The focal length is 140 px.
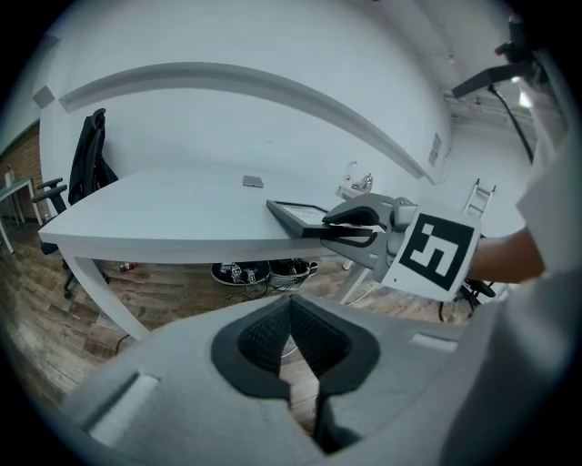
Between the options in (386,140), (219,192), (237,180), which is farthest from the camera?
(386,140)

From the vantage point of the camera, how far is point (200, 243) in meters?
0.186

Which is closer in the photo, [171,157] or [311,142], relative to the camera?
[171,157]

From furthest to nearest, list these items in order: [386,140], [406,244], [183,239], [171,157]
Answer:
[386,140] > [171,157] > [183,239] > [406,244]

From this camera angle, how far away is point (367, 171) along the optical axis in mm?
1505

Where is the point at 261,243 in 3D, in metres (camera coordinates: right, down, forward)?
(-0.050, 0.020, 0.229)

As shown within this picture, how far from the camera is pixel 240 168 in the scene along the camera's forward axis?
0.853m

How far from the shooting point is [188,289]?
2.570 feet

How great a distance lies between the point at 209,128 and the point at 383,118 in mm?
1689

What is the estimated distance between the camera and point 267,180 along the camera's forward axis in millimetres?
659

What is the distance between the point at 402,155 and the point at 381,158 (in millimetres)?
477

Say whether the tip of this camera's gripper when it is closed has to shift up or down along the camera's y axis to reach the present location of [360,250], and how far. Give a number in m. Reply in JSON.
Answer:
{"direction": "up", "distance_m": 0.028}

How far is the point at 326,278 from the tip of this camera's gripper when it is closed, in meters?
1.248

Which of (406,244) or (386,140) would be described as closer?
(406,244)

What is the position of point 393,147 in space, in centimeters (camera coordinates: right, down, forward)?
(136.4, -112.1, 141.5)

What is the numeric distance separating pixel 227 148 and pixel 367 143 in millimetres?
1483

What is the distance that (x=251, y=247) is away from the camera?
0.226m

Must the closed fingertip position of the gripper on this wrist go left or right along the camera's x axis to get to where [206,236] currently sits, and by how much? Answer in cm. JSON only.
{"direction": "left", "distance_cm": 13.6}

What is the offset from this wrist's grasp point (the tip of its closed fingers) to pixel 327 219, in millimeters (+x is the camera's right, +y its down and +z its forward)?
(54, -74, 115)

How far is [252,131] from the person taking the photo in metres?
0.962

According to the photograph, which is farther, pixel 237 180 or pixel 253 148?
pixel 253 148

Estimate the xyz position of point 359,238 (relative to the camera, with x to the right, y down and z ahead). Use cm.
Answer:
(12.3, 1.1, 23.2)

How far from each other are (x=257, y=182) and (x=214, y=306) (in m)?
0.799

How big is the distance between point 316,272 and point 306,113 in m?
1.483

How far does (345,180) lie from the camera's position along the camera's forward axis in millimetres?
1469

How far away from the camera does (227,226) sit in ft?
0.750

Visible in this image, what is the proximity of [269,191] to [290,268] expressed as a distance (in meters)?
0.833
